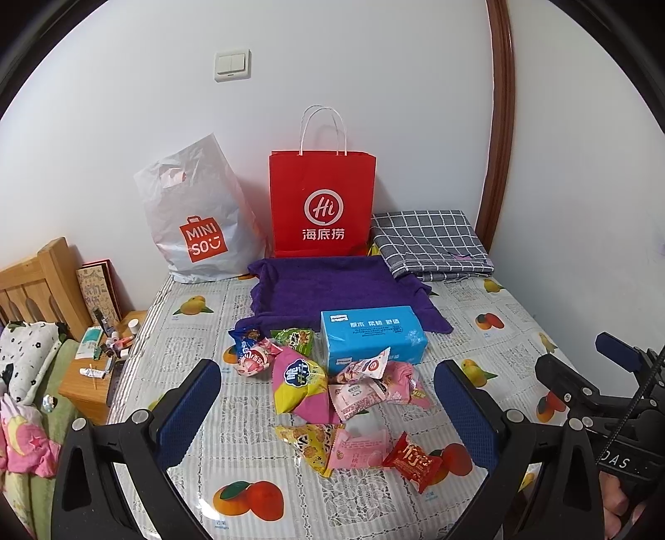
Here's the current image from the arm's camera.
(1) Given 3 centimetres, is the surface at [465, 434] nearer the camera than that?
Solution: no
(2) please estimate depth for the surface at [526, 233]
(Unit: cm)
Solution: 60.2 centimetres from the camera.
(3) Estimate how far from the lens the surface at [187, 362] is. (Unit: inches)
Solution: 14.4 inches.
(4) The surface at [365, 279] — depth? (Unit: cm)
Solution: About 58.1 centimetres.
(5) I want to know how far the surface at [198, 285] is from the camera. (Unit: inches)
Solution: Approximately 21.5 inches.
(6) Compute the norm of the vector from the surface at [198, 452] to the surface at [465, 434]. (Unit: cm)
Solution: Roughly 31.9 centimetres.
